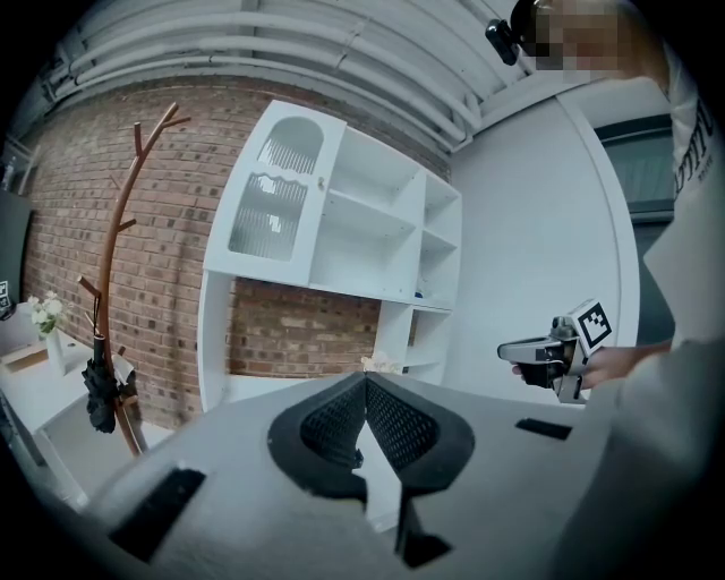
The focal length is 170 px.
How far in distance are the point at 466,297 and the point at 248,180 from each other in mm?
1229

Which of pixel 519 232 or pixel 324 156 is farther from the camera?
pixel 519 232

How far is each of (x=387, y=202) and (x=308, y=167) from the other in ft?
1.724

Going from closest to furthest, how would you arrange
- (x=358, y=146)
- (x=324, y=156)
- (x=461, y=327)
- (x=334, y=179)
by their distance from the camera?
(x=324, y=156), (x=358, y=146), (x=334, y=179), (x=461, y=327)

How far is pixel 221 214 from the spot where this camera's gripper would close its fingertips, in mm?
535

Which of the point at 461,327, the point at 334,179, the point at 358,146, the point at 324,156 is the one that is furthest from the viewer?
the point at 461,327

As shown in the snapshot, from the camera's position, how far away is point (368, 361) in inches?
24.56

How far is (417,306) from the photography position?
0.681 m

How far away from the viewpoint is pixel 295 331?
2.521ft

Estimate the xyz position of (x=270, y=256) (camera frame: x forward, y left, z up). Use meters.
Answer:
(0.436, 0.257, 0.091)

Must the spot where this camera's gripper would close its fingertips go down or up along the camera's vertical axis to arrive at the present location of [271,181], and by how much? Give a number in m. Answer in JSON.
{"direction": "up", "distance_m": 0.373}

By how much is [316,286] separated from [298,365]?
50.5 cm

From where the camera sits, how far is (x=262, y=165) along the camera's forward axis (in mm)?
401

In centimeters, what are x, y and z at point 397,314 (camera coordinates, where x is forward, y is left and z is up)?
(73.9, -15.0, -11.0)

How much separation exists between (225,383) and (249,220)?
0.667 meters

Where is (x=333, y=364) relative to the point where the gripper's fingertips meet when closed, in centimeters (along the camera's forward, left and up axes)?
(74.6, 16.3, -34.4)

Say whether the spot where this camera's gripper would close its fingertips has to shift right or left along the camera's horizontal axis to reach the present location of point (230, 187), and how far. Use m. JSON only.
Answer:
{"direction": "left", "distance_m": 0.382}

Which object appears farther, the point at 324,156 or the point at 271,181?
the point at 324,156

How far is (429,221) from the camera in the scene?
988mm

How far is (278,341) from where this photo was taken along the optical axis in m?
0.735

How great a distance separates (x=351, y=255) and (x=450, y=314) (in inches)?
22.19

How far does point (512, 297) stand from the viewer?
2.472 feet

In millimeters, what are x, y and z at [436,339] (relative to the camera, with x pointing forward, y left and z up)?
(831, -382, -260)

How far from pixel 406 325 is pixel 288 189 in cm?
64.1

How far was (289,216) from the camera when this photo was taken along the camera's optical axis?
453 millimetres

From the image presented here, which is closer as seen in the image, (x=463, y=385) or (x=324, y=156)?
(x=324, y=156)

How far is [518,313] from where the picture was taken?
713 millimetres
